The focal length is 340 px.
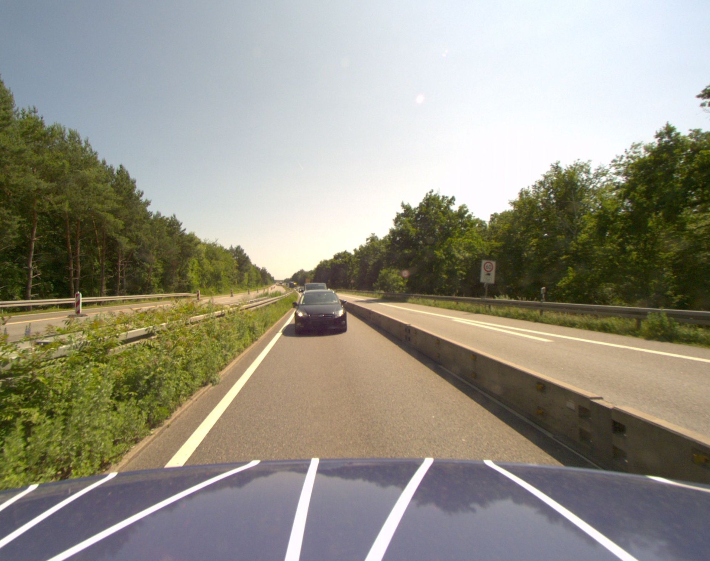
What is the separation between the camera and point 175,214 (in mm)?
49519

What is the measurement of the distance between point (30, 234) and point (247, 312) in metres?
24.3

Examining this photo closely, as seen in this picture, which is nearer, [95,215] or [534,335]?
[534,335]

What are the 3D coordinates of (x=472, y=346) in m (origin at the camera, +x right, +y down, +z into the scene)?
(3.00, 1.77, 9.31)

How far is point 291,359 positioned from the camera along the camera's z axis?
7.75m

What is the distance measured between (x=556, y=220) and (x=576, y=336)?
2830 centimetres

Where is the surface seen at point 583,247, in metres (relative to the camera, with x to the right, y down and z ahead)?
(18.36, -2.62, 30.26)

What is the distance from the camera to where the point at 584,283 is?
86.9 feet

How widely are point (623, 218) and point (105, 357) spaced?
2950 centimetres

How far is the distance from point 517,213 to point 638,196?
12.9 meters

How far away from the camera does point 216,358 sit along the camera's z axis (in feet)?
19.8

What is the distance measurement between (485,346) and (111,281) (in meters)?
44.4

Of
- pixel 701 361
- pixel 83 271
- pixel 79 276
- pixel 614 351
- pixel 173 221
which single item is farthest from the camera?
pixel 173 221

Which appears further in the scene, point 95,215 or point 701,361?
point 95,215

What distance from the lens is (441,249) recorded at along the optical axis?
1540 inches

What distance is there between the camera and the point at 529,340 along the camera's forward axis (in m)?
10.2

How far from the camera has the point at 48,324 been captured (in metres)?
12.7

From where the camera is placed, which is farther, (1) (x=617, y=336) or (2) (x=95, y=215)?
(2) (x=95, y=215)

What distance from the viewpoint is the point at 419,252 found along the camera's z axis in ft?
115

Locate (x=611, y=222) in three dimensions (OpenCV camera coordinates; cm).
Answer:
(1651, -374, 2443)

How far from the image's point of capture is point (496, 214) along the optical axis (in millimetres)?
54891

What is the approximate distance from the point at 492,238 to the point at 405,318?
2837 cm

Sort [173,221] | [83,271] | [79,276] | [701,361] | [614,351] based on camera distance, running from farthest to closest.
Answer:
[173,221] > [83,271] > [79,276] > [614,351] > [701,361]
